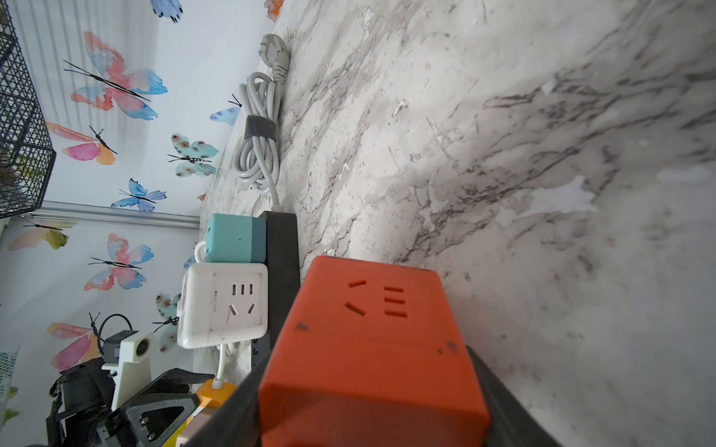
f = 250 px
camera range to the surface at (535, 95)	10.6 cm.
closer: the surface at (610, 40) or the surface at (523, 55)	The surface at (610, 40).
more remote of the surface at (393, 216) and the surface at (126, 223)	The surface at (126, 223).
